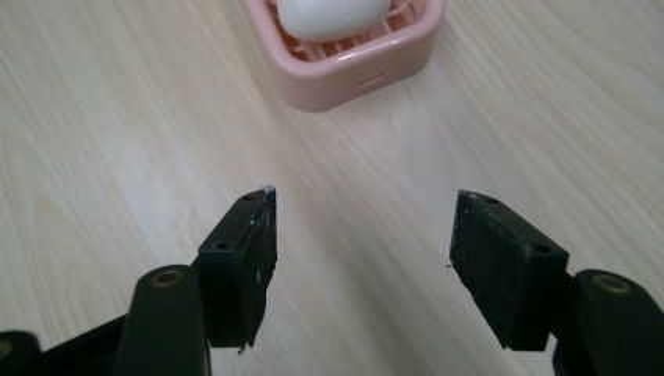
- Is it the soap dish at (353, 66) or the spot at (628, 16) that's farther from the camera?
- the spot at (628, 16)
- From the camera's point of view, how much farther is the spot at (592, 58) than the spot at (450, 359), in cm? A rough figure will do. Say it as you would aloud.
- three centimetres
- From the camera, how far is the spot at (617, 254), in cm? A rough figure will do. Say it as you would aloud.
- sixteen centimetres
- Tell me the distance from the camera to the spot at (559, 113). [cm] A rough figure will do. Say it as you would aloud.
- eighteen centimetres
- How far apart are the spot at (381, 21) and the soap dish at (353, 66) in real space, point to point, in cm? A rough figure will do. Say it as you would aloud.
- three centimetres
